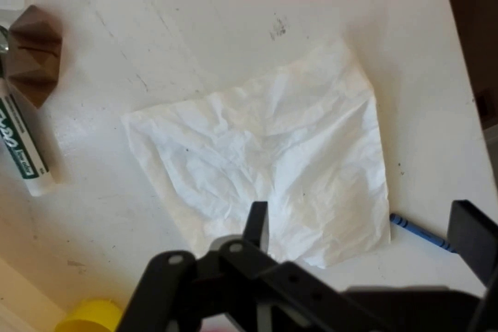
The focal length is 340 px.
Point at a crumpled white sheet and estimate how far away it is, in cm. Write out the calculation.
Location: (276, 161)
Edge pixels: (169, 212), (380, 132)
Size in pixels = √((380 - 169)² + (212 - 132)²) = 226 px
Actual size ≈ 19.2 cm
Distance = focal length × actual size / size in pixels = 340 × 19.2 / 226 = 28.9 cm
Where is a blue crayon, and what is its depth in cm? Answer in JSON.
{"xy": [422, 233], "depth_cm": 30.9}
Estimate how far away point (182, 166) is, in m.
0.280
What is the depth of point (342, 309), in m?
0.078
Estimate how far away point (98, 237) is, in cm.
31.5
